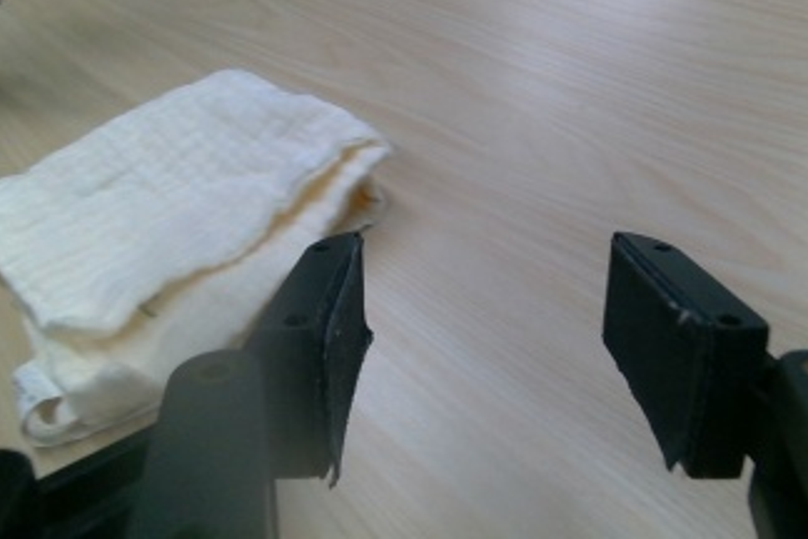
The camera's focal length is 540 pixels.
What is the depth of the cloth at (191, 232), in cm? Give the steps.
Actual size ≈ 14.5 cm
Edge pixels: (26, 321), (376, 134)
Size in the image = √((376 - 26)² + (321 - 134)²) = 397 px
Distance = focal length × actual size / size in the image = 540 × 14.5 / 397 = 19.7 cm
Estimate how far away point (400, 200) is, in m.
0.230
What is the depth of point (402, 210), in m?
0.226
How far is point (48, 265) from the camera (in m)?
0.201
